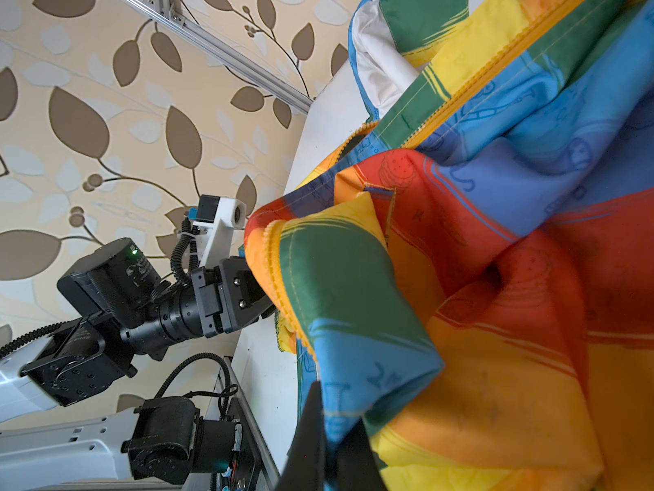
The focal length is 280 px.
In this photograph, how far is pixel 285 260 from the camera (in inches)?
3.90

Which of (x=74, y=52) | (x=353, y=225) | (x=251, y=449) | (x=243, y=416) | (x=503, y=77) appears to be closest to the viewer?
(x=353, y=225)

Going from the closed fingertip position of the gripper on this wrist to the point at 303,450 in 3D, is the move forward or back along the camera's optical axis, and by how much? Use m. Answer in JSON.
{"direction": "back", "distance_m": 0.031}

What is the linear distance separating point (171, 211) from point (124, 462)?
50.0 cm

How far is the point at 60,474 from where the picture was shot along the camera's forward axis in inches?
13.49

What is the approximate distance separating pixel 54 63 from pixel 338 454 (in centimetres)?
90.9

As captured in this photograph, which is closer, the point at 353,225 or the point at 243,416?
the point at 353,225

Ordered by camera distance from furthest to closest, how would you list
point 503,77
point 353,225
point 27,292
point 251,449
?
1. point 27,292
2. point 251,449
3. point 503,77
4. point 353,225

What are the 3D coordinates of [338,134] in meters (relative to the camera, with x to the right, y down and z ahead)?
(0.023, -0.198, 0.519)

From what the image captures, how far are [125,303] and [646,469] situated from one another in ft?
1.203

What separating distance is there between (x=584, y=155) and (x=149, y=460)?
50.4 centimetres

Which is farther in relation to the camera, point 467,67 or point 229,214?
point 229,214

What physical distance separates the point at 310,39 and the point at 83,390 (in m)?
0.731

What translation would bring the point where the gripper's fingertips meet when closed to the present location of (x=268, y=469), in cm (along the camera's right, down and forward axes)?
(-7.4, 21.8, 26.1)

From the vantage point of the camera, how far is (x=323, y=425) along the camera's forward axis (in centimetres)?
7.2

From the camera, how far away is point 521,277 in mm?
122

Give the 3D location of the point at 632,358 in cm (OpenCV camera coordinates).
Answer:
(12.7, 4.4, 11.3)

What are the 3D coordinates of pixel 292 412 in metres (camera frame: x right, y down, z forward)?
(-0.042, 0.196, 0.350)

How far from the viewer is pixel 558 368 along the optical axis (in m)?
0.101

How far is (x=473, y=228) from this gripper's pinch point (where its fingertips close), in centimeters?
10.2

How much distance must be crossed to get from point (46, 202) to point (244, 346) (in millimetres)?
510

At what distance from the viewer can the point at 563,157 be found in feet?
0.375

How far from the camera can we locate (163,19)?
0.685 meters

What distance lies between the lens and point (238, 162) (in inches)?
30.58

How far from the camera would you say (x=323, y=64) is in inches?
27.62

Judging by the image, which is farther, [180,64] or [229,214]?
[180,64]

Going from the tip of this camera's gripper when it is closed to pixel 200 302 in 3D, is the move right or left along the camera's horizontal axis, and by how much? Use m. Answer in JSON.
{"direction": "left", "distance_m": 0.125}
